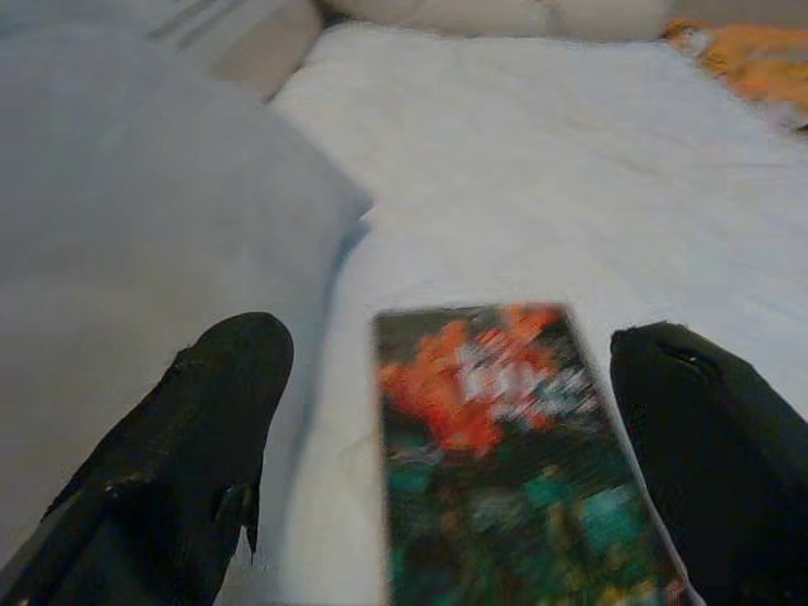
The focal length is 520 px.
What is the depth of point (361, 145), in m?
0.554
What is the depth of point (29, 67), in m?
0.203
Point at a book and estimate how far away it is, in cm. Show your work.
Pixel: (505, 441)
Edges: (384, 466), (625, 452)
Span in the image = sqrt((625 - 384)^2 + (466 - 452)^2) = 241 px
Actual span: about 13.4 cm
Distance = focal length * actual span / span in the image = 520 * 13.4 / 241 = 28.9 cm
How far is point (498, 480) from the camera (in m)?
0.266
